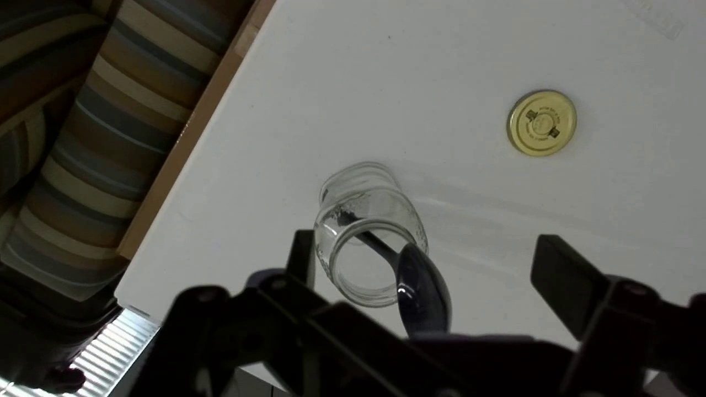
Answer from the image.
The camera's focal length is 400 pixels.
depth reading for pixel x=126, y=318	106.0 cm.
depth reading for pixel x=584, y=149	42.4 cm.
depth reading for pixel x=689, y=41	39.7 cm.
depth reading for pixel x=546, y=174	43.0 cm.
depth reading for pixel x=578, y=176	43.2 cm.
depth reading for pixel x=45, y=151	49.7 cm.
